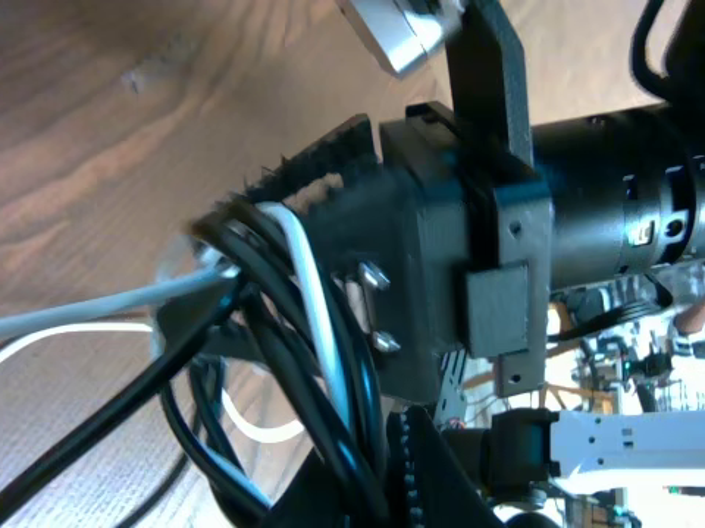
(1) How much more distant than the spot at pixel column 391, row 25 is the spot at pixel column 27, row 68? In centimetres, please. Reply in plain English.
Solution: Taking the spot at pixel column 391, row 25 as the reference, the spot at pixel column 27, row 68 is farther away by 16.5 centimetres.
(2) Please report the distance between the lens and the spot at pixel column 370, row 449. In centimetres, please. Reply in plain English.
Solution: Looking through the camera, the spot at pixel column 370, row 449 is about 7.5 centimetres away.
(3) Next, the distance between the spot at pixel column 27, row 68 and the spot at pixel column 232, row 401. In centimetres, please. Reply in plain English.
Solution: Measured point to point, the spot at pixel column 27, row 68 and the spot at pixel column 232, row 401 are 24.5 centimetres apart.
(4) Relative to the camera, is the spot at pixel column 175, row 143 nearer than the spot at pixel column 94, row 216? (Y/N)
Solution: N
(5) Would you say the spot at pixel column 523, row 329 is behind the spot at pixel column 232, row 401, depth-wise, from the camera's view? (Y/N)
Solution: N
(6) Using depth, how far is the spot at pixel column 175, row 143 from the spot at pixel column 523, row 329? In centimetres, please. Reply in plain English.
Solution: The distance of the spot at pixel column 175, row 143 from the spot at pixel column 523, row 329 is about 31.0 centimetres.
(7) Measure how far the spot at pixel column 94, row 216 and the spot at pixel column 370, row 449 are from each other. In centimetres, please. Reply in plain English.
Solution: Taking depth into account, the spot at pixel column 94, row 216 and the spot at pixel column 370, row 449 are 28.0 centimetres apart.
